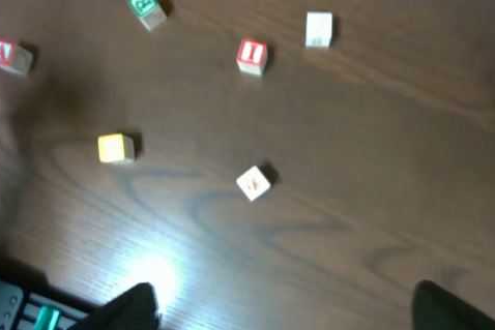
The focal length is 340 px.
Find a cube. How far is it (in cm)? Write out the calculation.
Location: (115, 144)
Edges: (116, 133), (116, 162)
Size in pixels = 162 − 133 = 29 px
Physical size ≈ 3.5 cm
Distance = focal length × physical size / size in pixels = 340 × 3.5 / 29 = 41.0 cm
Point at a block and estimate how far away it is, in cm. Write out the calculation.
Location: (252, 57)
Edges: (248, 72), (256, 41)
Size in pixels = √((256 − 248)² + (72 − 41)²) = 32 px
Physical size ≈ 3.8 cm
Distance = focal length × physical size / size in pixels = 340 × 3.8 / 32 = 40.4 cm
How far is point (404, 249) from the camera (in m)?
0.419
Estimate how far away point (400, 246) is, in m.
0.420
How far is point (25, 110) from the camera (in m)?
0.440
